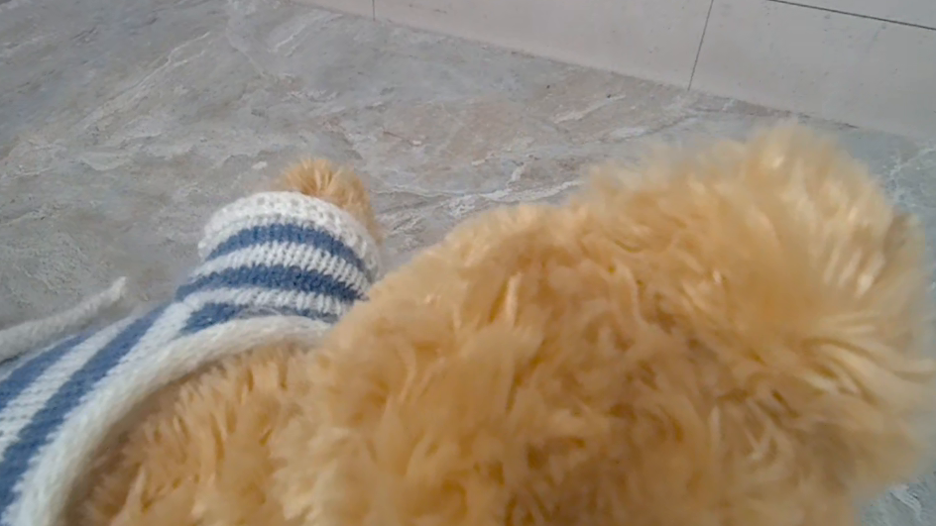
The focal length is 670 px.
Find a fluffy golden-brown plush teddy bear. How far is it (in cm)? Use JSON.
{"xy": [562, 467], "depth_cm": 8.4}
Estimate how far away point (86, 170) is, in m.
0.503
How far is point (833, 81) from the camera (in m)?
0.559
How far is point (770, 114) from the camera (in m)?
0.557
